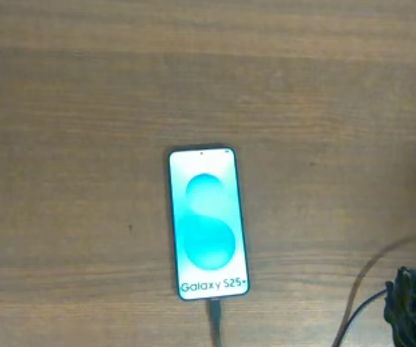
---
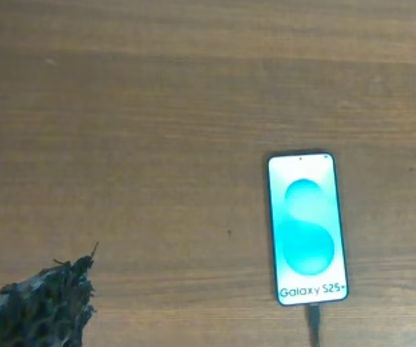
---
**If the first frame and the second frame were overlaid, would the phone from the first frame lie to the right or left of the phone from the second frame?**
Left

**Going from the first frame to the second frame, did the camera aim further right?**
No

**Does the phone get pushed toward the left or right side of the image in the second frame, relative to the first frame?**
Right

